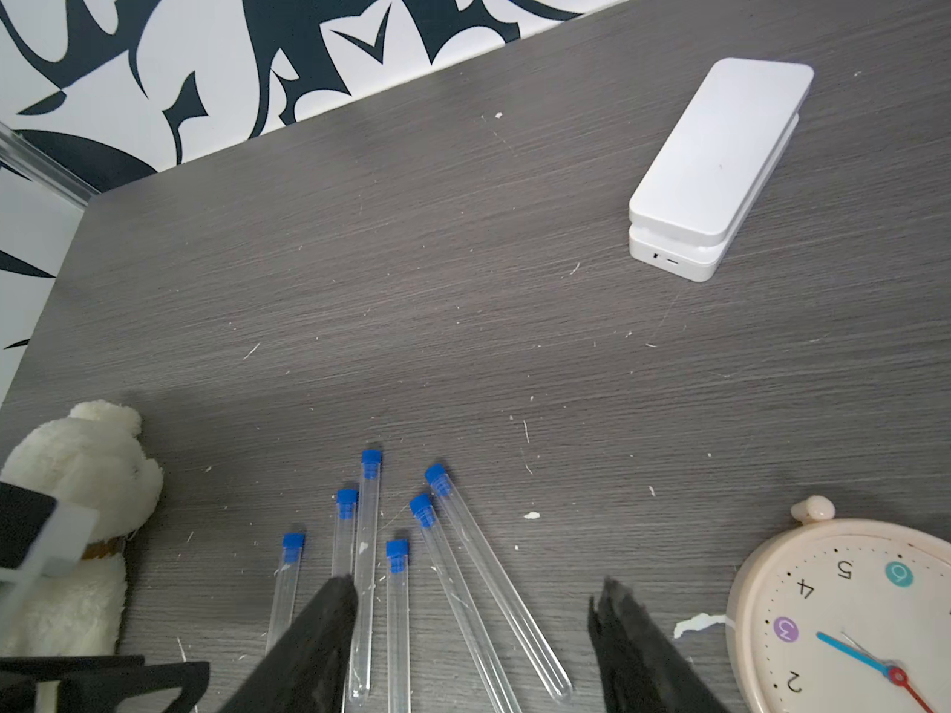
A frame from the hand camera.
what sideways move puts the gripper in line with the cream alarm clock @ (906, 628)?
Just about 19.4 centimeters right.

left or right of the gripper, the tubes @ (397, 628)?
Hmm, left.

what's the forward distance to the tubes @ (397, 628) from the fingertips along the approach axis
About 11.6 centimeters along the axis.

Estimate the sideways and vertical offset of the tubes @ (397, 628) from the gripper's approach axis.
It's 6.4 centimeters left and 19.4 centimeters down.

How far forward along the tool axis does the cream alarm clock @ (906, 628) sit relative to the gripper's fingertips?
5.7 centimeters from the fingertips.

